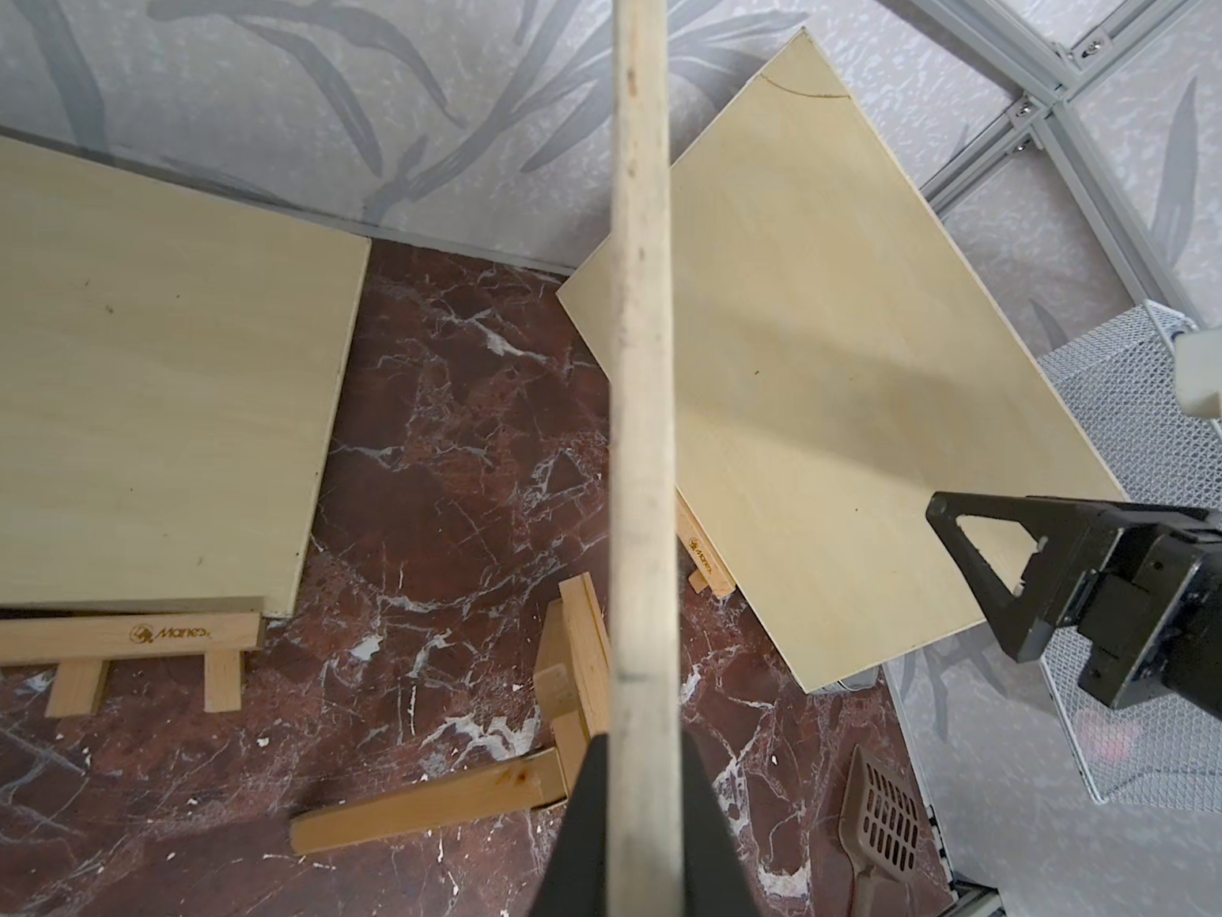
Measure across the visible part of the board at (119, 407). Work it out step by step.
True span ~ 30.5 cm
Edges: (113, 608), (127, 171)
Span in pixels = sqrt((127 - 113)**2 + (608 - 171)**2) = 437 px
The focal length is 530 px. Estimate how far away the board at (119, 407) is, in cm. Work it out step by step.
Depth = focal length * true span / span in pixels = 530 * 30.5 / 437 = 37.0 cm
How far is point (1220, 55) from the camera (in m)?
0.47
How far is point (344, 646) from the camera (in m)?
0.40
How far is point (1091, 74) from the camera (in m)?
0.52
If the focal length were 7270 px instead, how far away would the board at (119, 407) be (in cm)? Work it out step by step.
Depth = focal length * true span / span in pixels = 7270 * 30.5 / 437 = 507.4 cm
